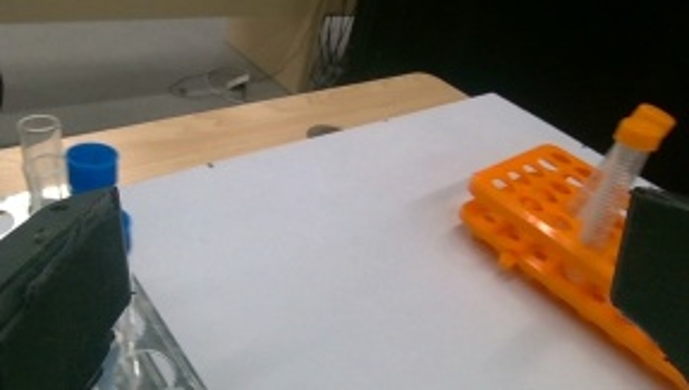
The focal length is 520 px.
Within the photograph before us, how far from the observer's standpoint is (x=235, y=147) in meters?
0.459

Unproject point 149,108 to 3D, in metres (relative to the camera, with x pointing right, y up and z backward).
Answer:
(-0.660, 0.292, -1.724)

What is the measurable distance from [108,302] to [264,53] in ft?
7.042

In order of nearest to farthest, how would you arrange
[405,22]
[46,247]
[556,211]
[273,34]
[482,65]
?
[46,247]
[556,211]
[482,65]
[405,22]
[273,34]

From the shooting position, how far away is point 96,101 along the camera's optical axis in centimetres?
168.7

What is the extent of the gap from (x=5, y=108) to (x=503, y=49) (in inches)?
57.44

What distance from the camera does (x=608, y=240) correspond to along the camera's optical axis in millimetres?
348

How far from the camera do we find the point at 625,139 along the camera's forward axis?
0.296 metres

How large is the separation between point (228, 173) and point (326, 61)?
1.664 metres

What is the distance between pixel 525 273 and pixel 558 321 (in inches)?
1.62

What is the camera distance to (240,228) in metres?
0.344

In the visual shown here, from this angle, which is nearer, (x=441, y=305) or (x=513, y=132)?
(x=441, y=305)

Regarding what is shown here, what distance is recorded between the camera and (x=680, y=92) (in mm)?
1015

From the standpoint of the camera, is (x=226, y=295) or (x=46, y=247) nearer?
(x=46, y=247)

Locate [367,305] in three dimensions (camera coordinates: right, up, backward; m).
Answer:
(0.013, -0.067, -0.318)

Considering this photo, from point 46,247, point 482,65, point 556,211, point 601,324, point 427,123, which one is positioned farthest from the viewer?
point 482,65

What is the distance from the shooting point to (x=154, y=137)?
0.442 metres

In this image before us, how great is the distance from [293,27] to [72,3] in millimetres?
798

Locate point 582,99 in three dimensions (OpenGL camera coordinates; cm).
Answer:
(52.3, 21.1, -117.3)

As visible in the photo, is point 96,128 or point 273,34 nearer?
point 96,128

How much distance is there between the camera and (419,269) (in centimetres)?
35.7

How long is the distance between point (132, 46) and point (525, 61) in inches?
61.59

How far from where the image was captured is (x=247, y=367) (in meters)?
0.261
